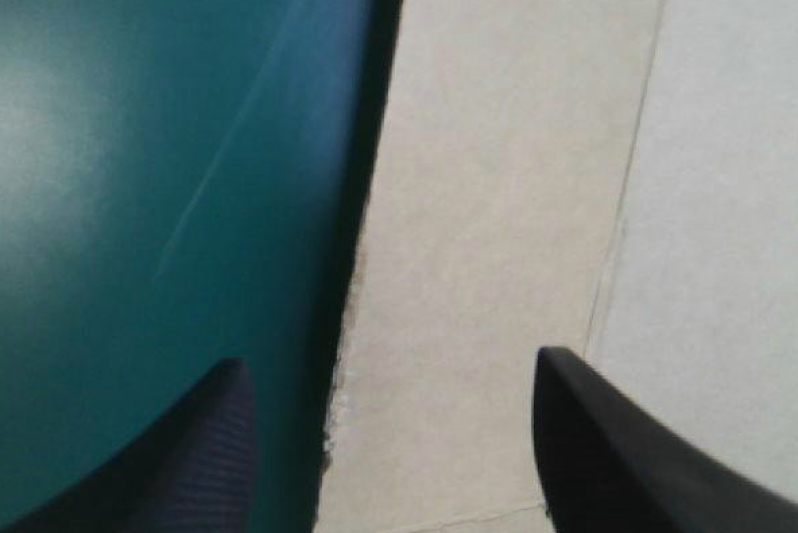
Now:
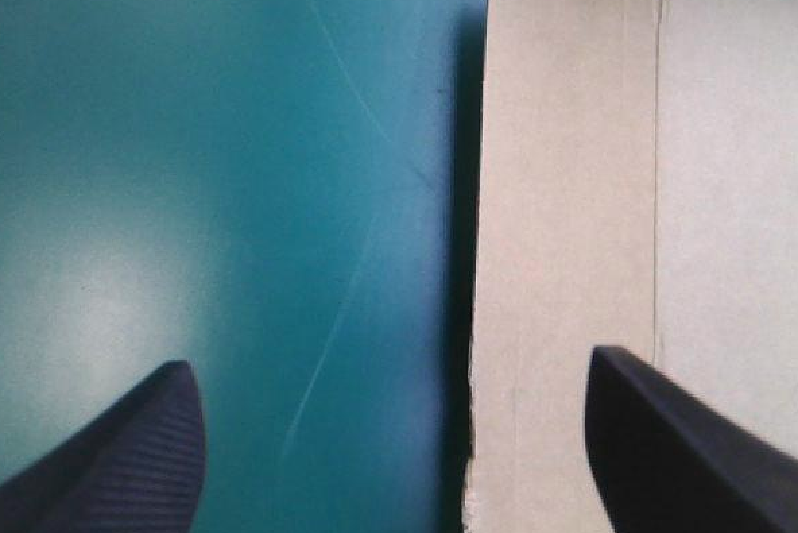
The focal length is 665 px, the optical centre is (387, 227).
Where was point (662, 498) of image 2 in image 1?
on the gripper
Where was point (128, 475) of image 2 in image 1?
on the gripper
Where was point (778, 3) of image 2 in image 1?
out of view
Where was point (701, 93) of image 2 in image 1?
out of view
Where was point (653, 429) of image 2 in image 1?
on the gripper
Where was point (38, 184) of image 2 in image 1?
out of view
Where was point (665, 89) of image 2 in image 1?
out of view
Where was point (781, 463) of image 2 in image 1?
on the gripper
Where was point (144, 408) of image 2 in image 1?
on the gripper
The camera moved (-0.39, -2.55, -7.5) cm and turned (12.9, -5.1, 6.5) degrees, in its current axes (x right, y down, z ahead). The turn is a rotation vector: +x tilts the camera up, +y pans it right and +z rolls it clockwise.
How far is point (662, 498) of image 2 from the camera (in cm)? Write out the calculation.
Match in image 1: it moves with the camera, so can't triangulate
Depth ≈ 9.2 cm
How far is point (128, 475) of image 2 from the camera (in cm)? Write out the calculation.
Match in image 1: it moves with the camera, so can't triangulate
Depth ≈ 8.9 cm
